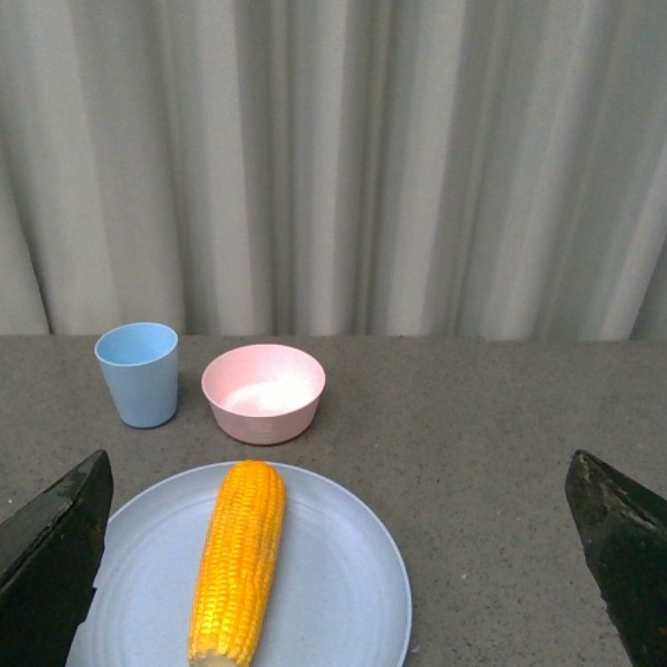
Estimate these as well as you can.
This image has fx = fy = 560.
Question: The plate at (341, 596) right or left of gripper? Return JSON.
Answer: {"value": "right"}

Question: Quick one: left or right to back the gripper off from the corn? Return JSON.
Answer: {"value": "right"}

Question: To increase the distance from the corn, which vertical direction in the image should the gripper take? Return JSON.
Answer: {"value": "up"}

